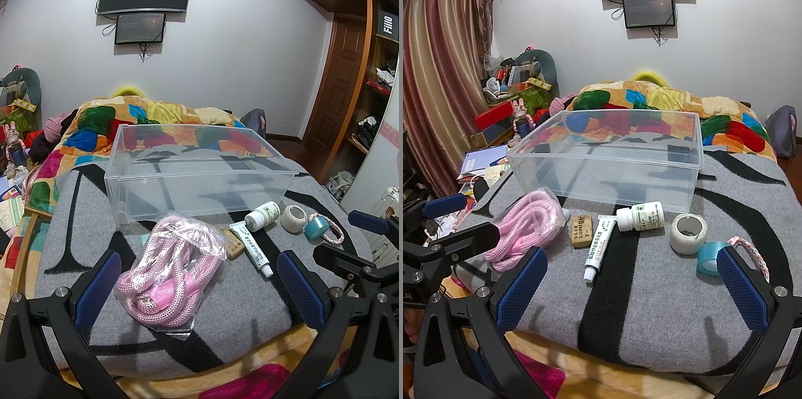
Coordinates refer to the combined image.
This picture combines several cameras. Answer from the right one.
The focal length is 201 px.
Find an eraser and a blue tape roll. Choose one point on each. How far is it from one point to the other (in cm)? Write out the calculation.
Eraser: at (582, 231), depth ≈ 21.4 cm
Blue tape roll: at (708, 258), depth ≈ 16.2 cm
Gap across the image ≈ 12.3 cm
Depth gap = 21.4 − 16.2 = 5.2 cm
Straight-line distance = √(gap across the image² + depth gap²) = √(12.3² + 5.2²) = 13.4 cm
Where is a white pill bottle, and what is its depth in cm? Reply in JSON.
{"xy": [642, 221], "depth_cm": 20.5}
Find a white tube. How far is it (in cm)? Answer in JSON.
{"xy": [600, 247], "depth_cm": 19.4}
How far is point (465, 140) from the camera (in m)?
1.250
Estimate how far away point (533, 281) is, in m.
0.086
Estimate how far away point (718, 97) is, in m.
0.795
